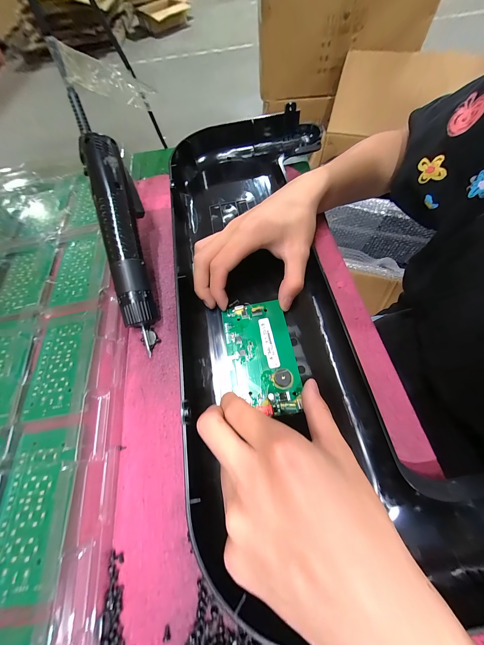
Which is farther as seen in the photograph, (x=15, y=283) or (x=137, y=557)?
(x=15, y=283)

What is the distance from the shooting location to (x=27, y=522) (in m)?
0.178

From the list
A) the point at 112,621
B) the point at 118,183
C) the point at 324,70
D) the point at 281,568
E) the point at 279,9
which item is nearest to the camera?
the point at 281,568

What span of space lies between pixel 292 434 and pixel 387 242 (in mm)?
865

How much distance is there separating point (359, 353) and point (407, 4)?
109.8cm

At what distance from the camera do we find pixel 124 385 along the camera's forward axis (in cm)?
22.6

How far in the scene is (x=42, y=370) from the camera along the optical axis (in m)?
0.233

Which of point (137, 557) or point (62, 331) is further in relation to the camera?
point (62, 331)

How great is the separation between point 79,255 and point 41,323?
9.2 cm

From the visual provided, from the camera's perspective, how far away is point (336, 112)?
0.787 metres

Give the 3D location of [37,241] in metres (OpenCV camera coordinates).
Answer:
(-0.260, -0.103, 0.309)

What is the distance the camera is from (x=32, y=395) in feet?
0.730

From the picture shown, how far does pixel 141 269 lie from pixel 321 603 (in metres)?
0.257

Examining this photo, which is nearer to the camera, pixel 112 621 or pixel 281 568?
pixel 281 568

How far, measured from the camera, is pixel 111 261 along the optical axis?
0.234 metres

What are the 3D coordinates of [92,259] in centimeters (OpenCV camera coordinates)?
(-17.8, -7.5, 28.8)

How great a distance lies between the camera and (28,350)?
24.3cm

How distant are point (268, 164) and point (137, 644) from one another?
1.586 ft

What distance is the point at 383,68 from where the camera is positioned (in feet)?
2.512

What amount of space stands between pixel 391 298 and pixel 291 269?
452mm

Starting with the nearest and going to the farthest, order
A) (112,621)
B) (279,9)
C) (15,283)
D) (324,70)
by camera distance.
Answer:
(112,621)
(15,283)
(279,9)
(324,70)

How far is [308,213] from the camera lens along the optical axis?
0.762 feet

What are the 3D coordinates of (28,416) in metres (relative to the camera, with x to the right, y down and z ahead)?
(-0.188, 0.082, 0.213)
